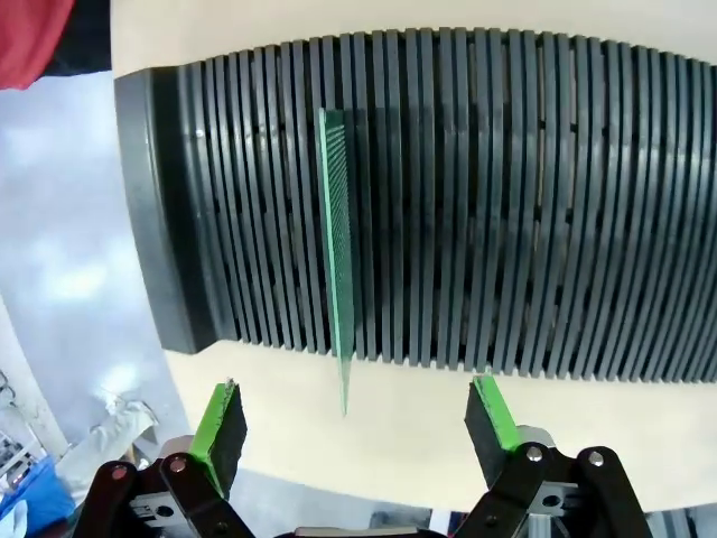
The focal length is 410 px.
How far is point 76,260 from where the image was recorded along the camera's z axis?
4.856 ft

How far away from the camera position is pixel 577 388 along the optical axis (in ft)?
0.73

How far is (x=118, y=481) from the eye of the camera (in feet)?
0.29

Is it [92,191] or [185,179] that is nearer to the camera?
[185,179]

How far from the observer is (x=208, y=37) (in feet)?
0.67

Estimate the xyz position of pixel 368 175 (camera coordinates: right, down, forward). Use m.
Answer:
(0.005, -0.049, 0.193)

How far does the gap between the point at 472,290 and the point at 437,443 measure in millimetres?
127

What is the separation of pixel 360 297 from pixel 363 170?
6.8 cm

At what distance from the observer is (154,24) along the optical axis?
0.687 ft

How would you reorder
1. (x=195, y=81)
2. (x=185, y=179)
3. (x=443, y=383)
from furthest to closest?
1. (x=443, y=383)
2. (x=185, y=179)
3. (x=195, y=81)

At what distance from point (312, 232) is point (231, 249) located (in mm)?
54

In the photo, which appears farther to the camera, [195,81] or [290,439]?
[290,439]

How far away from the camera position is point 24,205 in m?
1.50

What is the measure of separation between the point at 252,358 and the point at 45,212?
182.5 cm

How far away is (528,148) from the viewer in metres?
0.17

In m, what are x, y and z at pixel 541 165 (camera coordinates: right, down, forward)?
(0.085, -0.051, 0.171)

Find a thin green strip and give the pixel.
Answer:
[336, 251]

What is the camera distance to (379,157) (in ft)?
0.62
